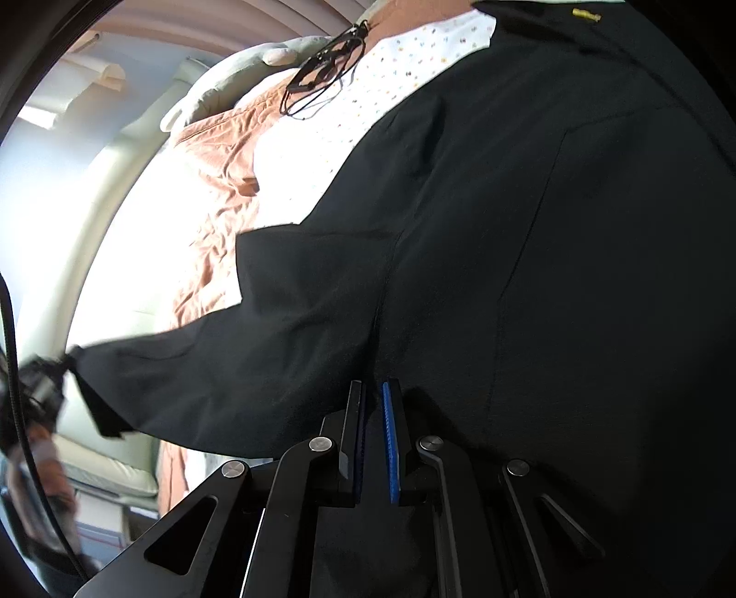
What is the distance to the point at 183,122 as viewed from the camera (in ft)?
1.547

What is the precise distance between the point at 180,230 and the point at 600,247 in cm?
95.4

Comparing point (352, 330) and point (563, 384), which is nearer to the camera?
point (563, 384)

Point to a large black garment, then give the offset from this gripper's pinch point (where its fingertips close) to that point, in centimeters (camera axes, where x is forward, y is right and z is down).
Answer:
(529, 275), offset (-2.7, 6.3, -5.4)

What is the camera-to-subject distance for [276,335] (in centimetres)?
17.0

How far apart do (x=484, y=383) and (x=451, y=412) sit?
19 mm

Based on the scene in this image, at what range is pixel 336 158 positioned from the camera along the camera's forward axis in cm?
28.3

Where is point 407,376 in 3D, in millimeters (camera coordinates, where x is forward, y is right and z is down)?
(132, 17, 27)

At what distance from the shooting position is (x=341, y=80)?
12.10 inches

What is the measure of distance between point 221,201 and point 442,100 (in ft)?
1.799

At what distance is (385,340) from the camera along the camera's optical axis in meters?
0.145

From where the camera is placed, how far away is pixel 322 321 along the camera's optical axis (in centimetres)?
16.1

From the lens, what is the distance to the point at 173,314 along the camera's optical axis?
0.503 metres

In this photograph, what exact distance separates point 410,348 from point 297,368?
0.066m

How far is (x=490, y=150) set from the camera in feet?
0.417

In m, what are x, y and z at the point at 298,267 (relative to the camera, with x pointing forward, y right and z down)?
(0.182, -0.048, -0.034)

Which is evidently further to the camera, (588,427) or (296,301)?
(296,301)

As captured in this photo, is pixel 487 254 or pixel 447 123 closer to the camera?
pixel 487 254
